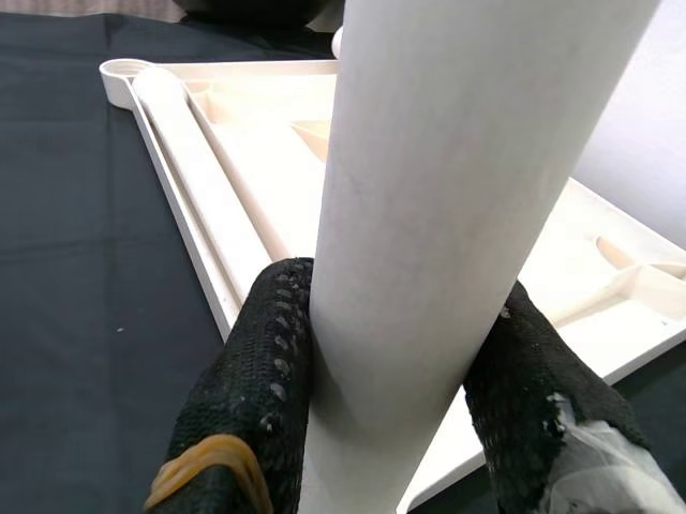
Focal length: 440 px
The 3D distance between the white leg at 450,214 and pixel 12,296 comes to 31.1 cm.
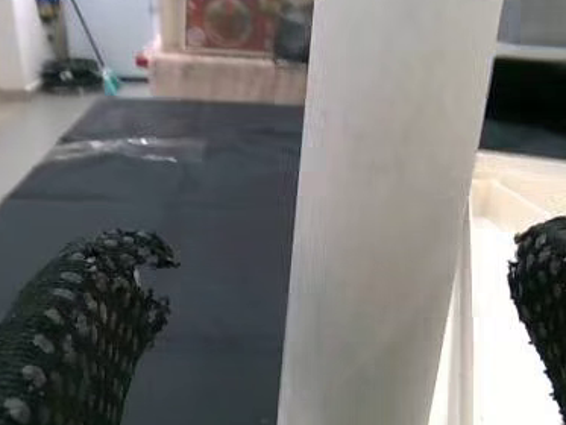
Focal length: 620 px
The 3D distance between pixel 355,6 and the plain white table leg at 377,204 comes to 3.4 cm.
